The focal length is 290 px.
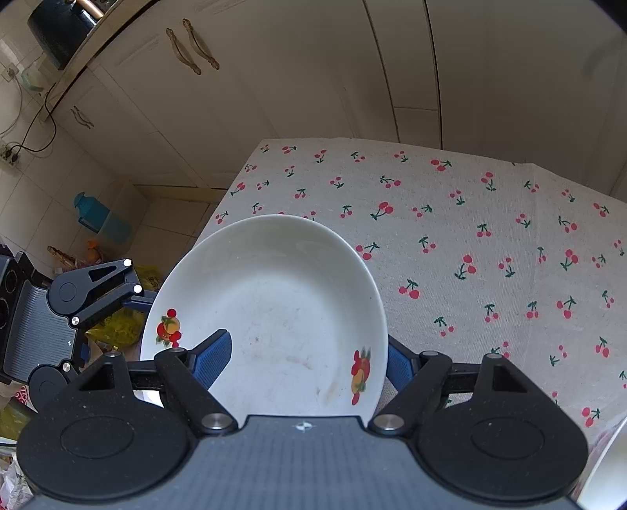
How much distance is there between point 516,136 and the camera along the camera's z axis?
1.170 feet

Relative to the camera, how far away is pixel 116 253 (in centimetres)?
129.0

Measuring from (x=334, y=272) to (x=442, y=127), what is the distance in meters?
0.43

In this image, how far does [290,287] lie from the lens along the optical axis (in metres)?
0.19

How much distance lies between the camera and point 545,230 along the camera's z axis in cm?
15.2

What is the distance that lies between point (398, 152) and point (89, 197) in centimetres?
151.9

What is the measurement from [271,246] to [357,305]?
0.241ft

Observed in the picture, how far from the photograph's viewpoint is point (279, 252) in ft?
0.62

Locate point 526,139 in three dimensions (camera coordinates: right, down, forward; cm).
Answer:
(37.5, -21.9, 35.0)

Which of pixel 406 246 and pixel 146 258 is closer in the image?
pixel 406 246

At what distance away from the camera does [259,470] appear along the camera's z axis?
43mm

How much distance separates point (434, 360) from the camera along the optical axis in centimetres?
8.7

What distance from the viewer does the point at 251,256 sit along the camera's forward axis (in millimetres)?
198

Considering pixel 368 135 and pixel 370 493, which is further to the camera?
pixel 368 135

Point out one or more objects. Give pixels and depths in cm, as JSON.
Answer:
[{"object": "table", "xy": [490, 220], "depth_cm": 17.4}]

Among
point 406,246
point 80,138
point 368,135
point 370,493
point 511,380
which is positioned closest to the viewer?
point 370,493

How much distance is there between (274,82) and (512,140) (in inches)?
17.99

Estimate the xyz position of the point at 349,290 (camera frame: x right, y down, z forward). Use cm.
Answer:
(2.4, 1.1, 15.4)
